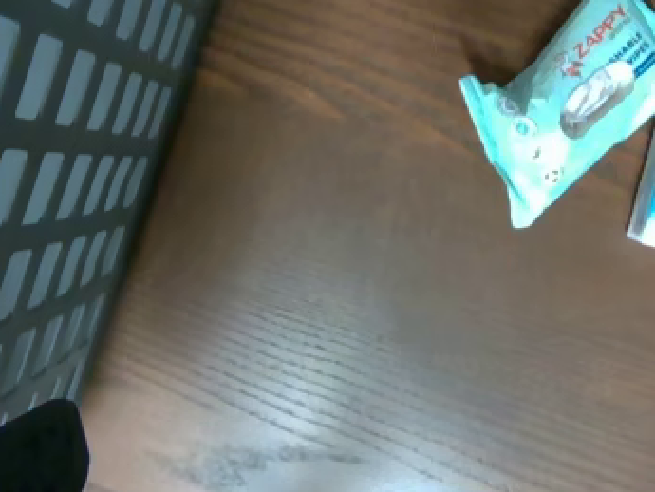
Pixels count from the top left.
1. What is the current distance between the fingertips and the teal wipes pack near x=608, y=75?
Roughly 25.2 centimeters
